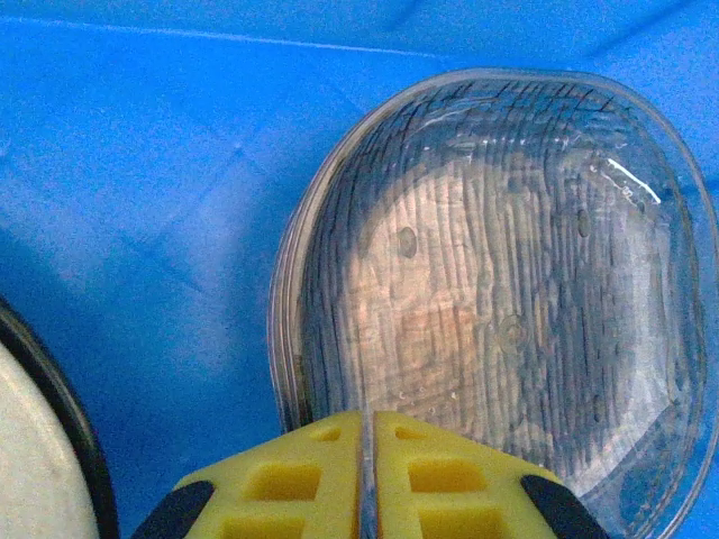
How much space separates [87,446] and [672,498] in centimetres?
17.5

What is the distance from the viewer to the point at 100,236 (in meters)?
0.099

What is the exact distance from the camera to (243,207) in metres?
0.114

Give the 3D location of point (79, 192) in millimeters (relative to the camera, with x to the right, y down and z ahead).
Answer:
(-63, -17, 98)

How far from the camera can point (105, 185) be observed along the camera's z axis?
10.0cm

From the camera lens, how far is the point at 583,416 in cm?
14.7

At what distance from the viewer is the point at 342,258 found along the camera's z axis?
0.117 meters

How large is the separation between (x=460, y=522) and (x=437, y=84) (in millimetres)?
104

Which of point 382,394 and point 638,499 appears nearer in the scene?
point 382,394

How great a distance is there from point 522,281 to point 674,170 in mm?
70

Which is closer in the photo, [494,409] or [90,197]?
[90,197]

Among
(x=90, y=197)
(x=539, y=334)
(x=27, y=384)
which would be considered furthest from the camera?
(x=539, y=334)

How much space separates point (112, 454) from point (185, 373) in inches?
0.88

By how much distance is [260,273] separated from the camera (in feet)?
0.377

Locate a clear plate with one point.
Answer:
[506,292]

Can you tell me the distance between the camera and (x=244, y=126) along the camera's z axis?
4.52 inches

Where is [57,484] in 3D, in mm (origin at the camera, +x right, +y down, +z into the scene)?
(-47, 34, 68)

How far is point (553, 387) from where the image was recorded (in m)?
0.142
